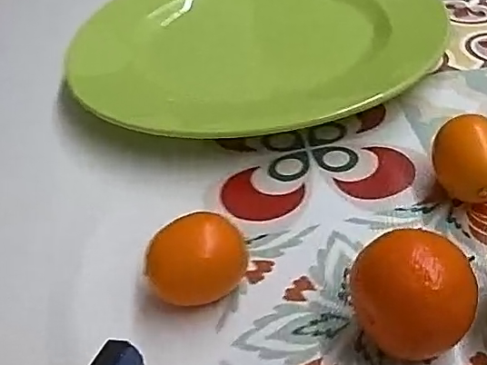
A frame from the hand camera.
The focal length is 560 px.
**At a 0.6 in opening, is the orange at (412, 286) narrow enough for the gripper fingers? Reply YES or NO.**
NO

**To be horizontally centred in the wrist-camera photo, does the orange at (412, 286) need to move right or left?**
left

